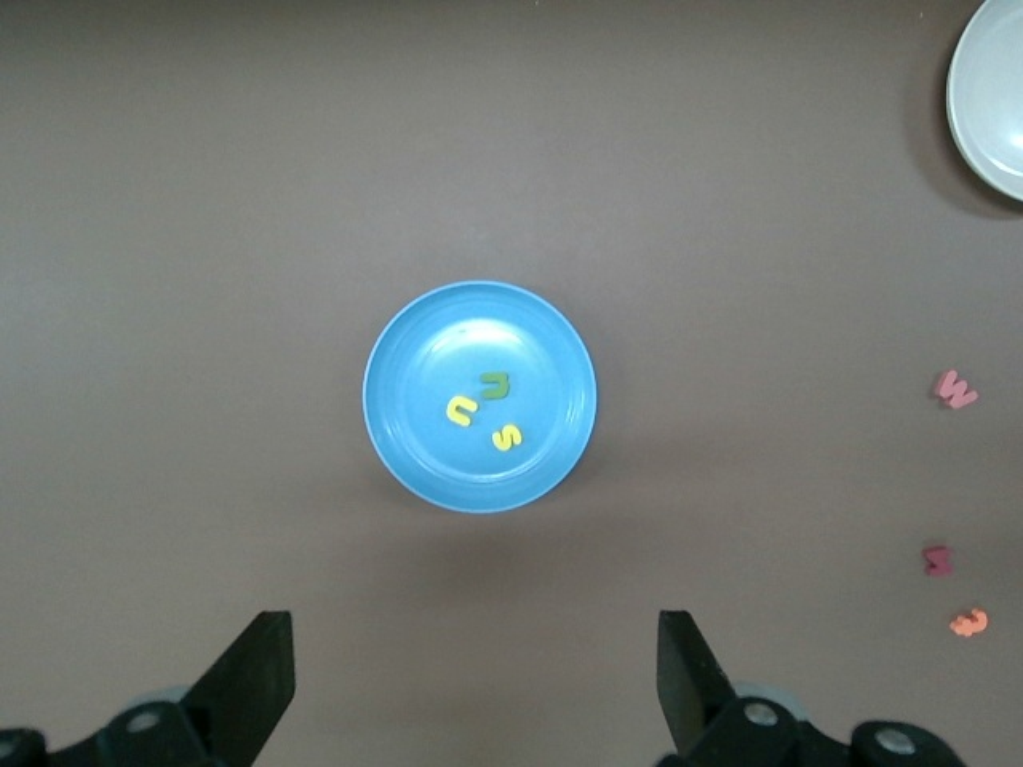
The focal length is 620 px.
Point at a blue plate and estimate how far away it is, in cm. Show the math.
Location: (488, 344)
Edges: (363, 397), (595, 397)
Size in the image = 595 - 363 = 232 px
Physical size ~ 19.6 cm
Distance = focal length * physical size / size in the image = 620 * 19.6 / 232 = 52.4 cm
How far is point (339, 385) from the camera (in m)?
0.545
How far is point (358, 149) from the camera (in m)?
0.528
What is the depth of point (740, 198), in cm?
53.6
